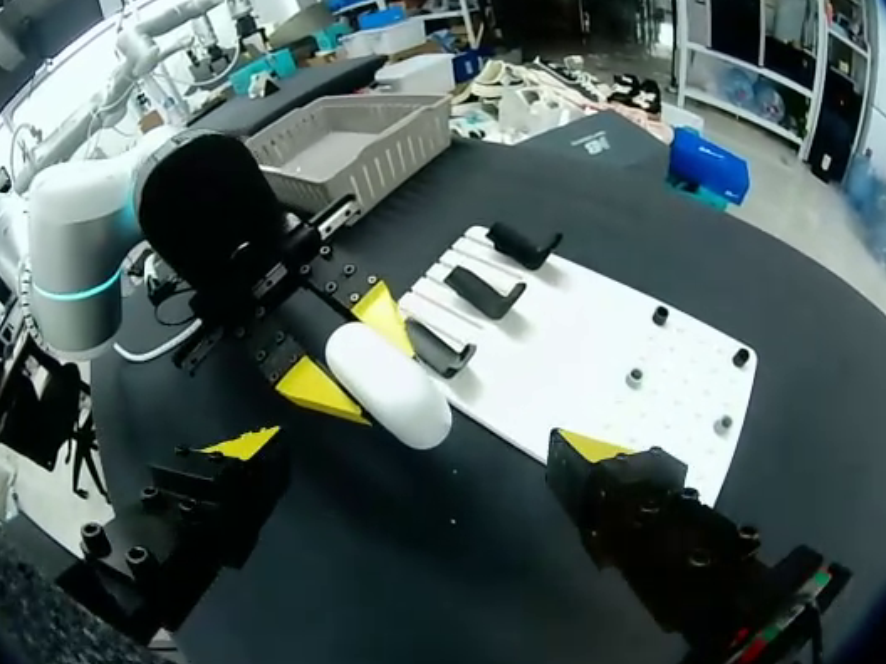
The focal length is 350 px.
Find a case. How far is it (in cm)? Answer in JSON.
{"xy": [388, 384], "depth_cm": 11.3}
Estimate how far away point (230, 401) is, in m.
0.300
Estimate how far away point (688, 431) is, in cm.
17.7
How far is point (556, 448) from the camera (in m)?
0.104
